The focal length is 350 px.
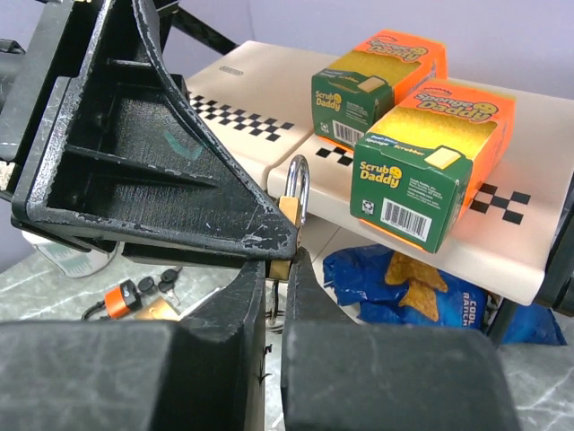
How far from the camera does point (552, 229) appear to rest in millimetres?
254

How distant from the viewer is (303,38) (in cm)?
70.8

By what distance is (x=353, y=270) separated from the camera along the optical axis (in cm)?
40.2

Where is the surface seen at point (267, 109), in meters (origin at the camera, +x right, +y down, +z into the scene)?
(-0.031, -0.122, 0.417)

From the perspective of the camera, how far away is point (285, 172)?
1.081 ft

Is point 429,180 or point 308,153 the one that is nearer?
point 429,180

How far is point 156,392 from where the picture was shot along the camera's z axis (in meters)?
0.03

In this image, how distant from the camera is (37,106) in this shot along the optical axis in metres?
0.12

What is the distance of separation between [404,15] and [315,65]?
20.1 cm

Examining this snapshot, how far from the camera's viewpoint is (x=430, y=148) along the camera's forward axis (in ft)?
0.73

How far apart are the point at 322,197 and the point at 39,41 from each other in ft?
0.72

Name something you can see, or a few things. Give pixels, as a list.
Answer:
- key (275, 294)

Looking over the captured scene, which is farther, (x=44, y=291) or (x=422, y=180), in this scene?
(x=44, y=291)

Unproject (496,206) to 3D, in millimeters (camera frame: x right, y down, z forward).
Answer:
(161, -6, 278)

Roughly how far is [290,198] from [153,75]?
6.9 cm

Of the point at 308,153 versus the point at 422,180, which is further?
the point at 308,153

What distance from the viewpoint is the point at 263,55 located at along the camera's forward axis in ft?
1.71

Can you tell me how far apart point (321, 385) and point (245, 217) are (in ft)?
0.33
